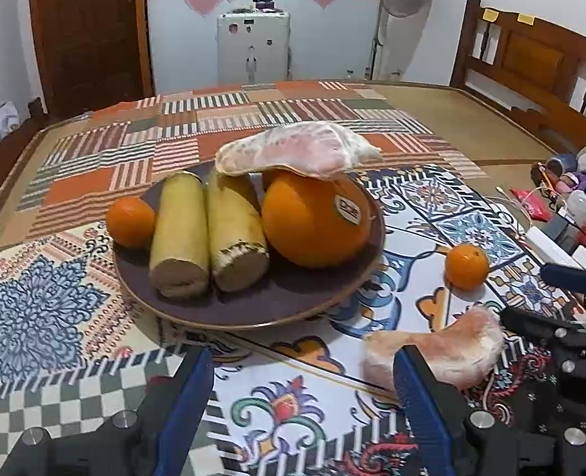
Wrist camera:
<question>Would you say the point at (474, 210) or the point at (127, 175) is farther from the camera?</question>
<answer>The point at (127, 175) is further away.</answer>
<question>Calculate the distance from the point at (543, 191) to the point at (167, 195). Measure in cm.</question>
<answer>About 90.7 centimeters, straight-line.</answer>
<question>Need depth of the point at (167, 195) from the camera. Measure in cm.</question>
<answer>Maybe 23.4 centimeters.</answer>
<question>Camera-to-point at (103, 106) range, in cm?</question>
<answer>About 222.1 centimeters from the camera.</answer>
<question>Need depth of the point at (342, 415) from the camera. Measure in cm.</question>
<answer>15.3 centimeters from the camera.</answer>
<question>Tell me how far it is between the point at (342, 415) and the point at (103, 106). Measure in cm.</question>
<answer>My estimate is 279.0 centimeters.</answer>
